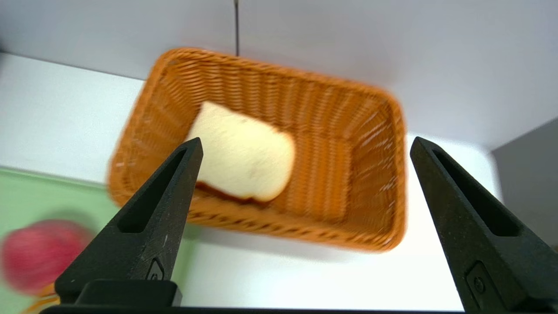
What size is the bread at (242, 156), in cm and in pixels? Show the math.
True span ≈ 13.3 cm
Endpoints: (188, 134), (290, 177)
Span in pixels = sqrt((290 - 188)^2 + (177 - 134)^2) = 111 px
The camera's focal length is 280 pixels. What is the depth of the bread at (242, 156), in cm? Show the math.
Depth = focal length * true span / span in pixels = 280 * 13.3 / 111 = 33.5 cm
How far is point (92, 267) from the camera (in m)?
0.063
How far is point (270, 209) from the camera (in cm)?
34.5
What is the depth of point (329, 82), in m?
0.340
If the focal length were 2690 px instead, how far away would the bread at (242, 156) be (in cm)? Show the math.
Depth = focal length * true span / span in pixels = 2690 * 13.3 / 111 = 322.3 cm
